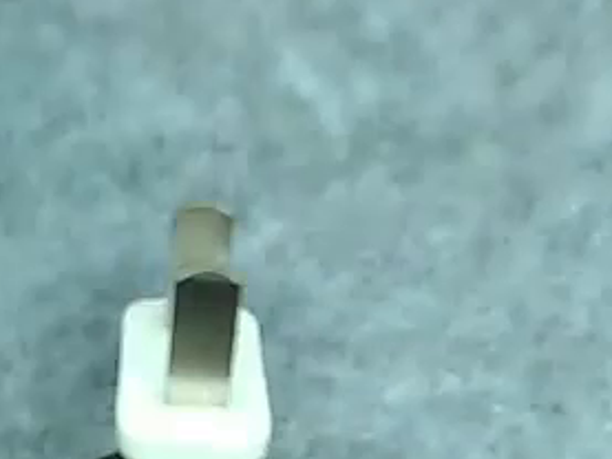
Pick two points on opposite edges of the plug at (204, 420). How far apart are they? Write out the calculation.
Actual size ≈ 1.5 cm
Edge pixels: (117, 429), (271, 414)
Apparent size = √((271 − 117)² + (429 − 414)²) = 155 px
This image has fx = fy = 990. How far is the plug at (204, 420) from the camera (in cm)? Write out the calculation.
Depth = focal length × actual size / apparent size = 990 × 1.5 / 155 = 9.6 cm
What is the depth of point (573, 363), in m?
0.12
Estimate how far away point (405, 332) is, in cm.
12.3
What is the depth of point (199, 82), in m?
0.11
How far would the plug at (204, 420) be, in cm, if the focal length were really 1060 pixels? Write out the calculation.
Depth = focal length × actual size / apparent size = 1060 × 1.5 / 155 = 10.3 cm
